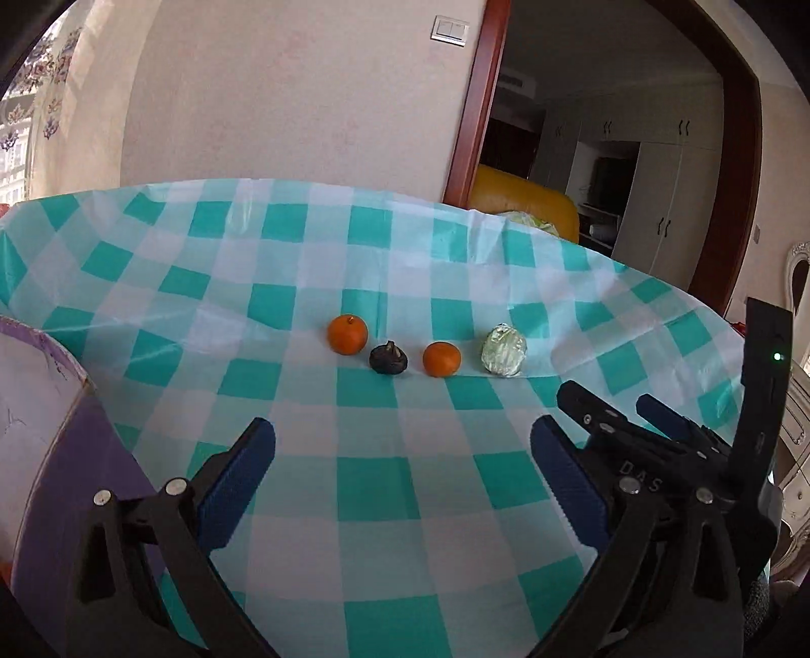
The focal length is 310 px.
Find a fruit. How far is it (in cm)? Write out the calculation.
Pixel: (347, 332)
Endpoints: (347, 314), (347, 355)
Size in pixels = 355 − 314 = 41 px
Physical size ≈ 4.4 cm
Depth = focal length × physical size / size in pixels = 310 × 4.4 / 41 = 33.3 cm
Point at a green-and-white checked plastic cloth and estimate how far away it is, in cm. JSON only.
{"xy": [403, 524], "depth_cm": 18.3}
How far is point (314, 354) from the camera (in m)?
0.329
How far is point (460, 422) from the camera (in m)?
0.283
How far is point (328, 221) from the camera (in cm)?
37.5
